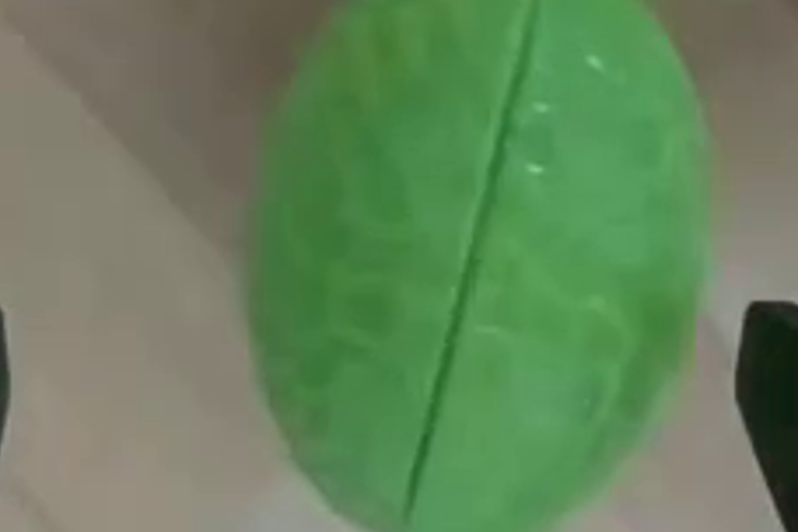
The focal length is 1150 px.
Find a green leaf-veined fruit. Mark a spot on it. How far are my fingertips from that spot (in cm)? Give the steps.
Where the fingertips would meet: at (411, 351), depth: about 10.9 cm
Green leaf-veined fruit: at (481, 246), depth: about 10.8 cm
Ahead = object depth - fingertip depth = 10.8 - 10.9 = -0.1 cm
Right of the fingertips: about 0.6 cm
Down from the fingertips: about -1.0 cm
Total distance = sqrt(ahead^2 + right^2 + down^2) = sqrt((-0.1)^2 + 0.6^2 + (-1.0)^2) = 1.2 cm
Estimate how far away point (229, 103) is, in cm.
14.7
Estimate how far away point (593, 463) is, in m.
0.116
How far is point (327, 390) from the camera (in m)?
0.114
